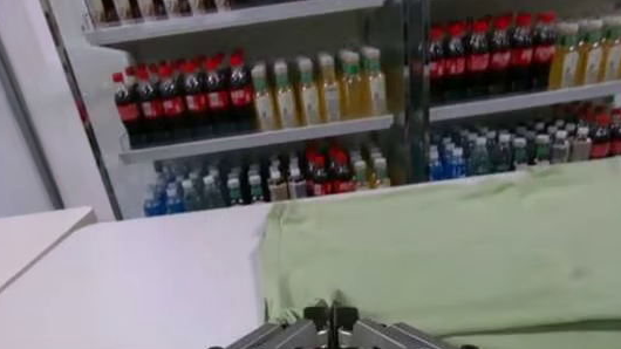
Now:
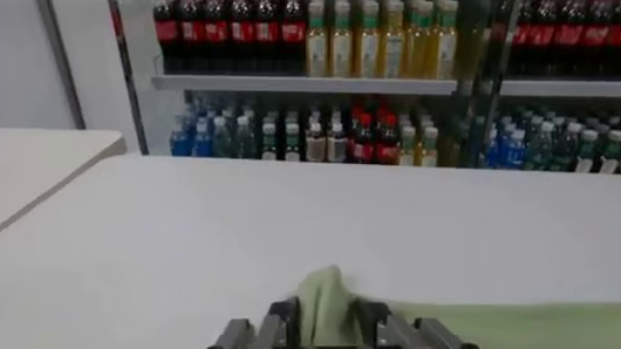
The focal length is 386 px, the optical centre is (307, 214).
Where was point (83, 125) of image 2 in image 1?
[61, 205]
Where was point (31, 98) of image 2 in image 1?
[8, 189]
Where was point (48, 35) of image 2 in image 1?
[22, 129]
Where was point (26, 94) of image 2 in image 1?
[3, 185]
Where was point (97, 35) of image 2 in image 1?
[68, 123]
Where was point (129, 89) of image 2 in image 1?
[100, 167]
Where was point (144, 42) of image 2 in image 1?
[110, 125]
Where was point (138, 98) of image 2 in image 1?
[109, 176]
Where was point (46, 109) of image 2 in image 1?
[23, 197]
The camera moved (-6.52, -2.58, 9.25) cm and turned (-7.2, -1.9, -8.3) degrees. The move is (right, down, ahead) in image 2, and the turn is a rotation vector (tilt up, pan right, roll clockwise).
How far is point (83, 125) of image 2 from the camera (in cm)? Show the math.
Same point in image 1: (61, 205)
Lens distortion: small
Without the rotation = (61, 205) rotated by (7.2, 1.9, 8.3) degrees = (82, 122)
Shift in y = 122 - 125 = -3 px, too small to triangulate
Estimated depth ≈ 190.4 cm
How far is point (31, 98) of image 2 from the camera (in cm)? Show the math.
Same point in image 1: (8, 189)
Lens distortion: small
Without the rotation = (8, 189) rotated by (7.2, 1.9, 8.3) degrees = (32, 99)
Shift in x = 32 - 31 = 1 px, too small to triangulate
Estimated depth ≈ 184.7 cm
